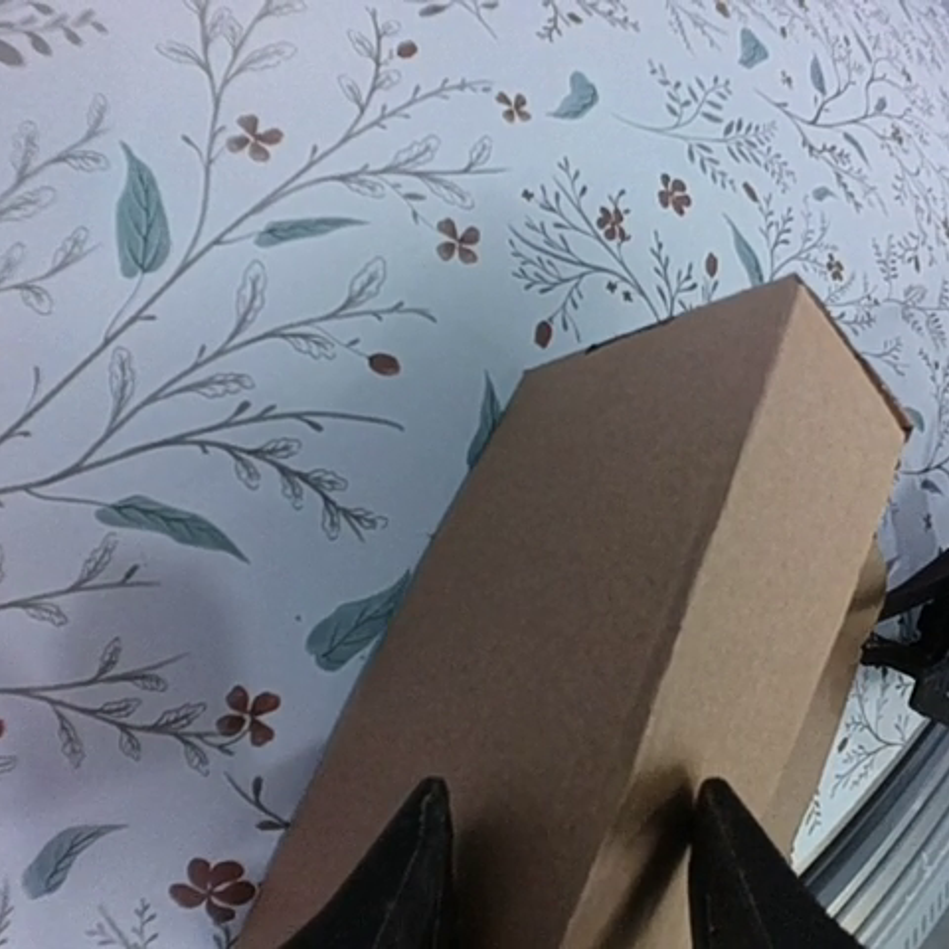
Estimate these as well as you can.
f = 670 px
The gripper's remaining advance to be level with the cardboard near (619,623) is 0.7 inches.
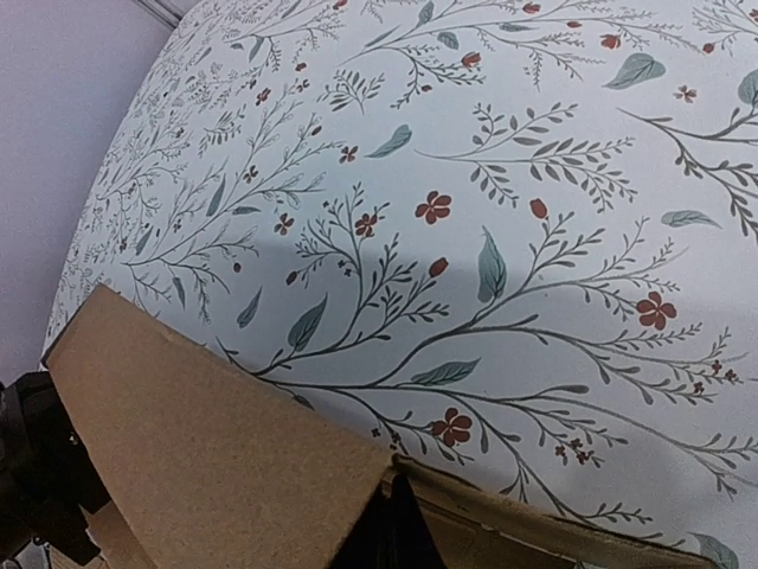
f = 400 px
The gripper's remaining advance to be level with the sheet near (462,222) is 4.1 inches.
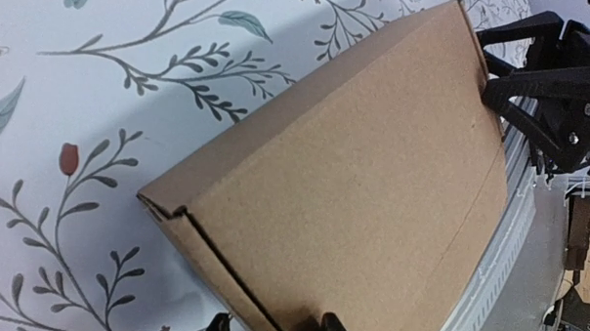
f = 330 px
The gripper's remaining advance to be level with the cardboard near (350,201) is 0.9 inches.
